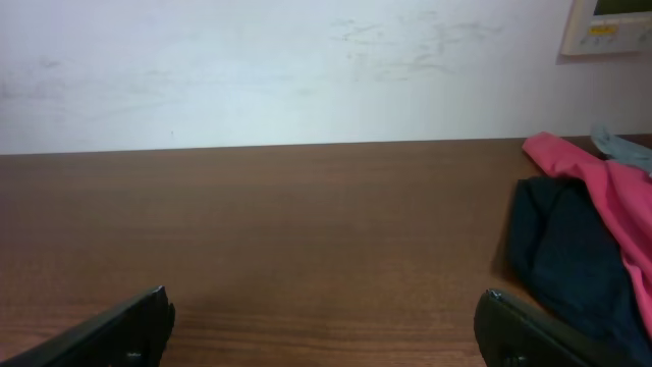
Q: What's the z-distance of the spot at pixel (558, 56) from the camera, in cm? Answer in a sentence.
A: It's 53.1 cm away.
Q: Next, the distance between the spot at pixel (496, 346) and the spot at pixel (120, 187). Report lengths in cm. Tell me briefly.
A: Looks like 58.3 cm.
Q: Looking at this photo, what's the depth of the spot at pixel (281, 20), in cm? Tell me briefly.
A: 53.1 cm.
